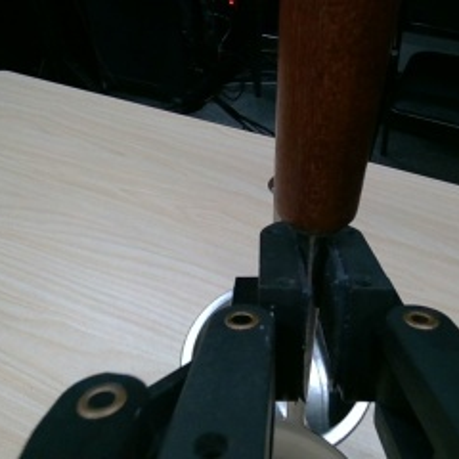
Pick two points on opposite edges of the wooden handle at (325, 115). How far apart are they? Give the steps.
Real span ≈ 1.8 cm
Endpoints: (278, 114), (376, 117)
Span in the image = √((376 - 278)² + (117 - 114)²) = 98 px
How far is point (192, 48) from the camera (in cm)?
157.5
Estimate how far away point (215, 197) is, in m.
0.455
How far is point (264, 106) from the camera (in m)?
1.798
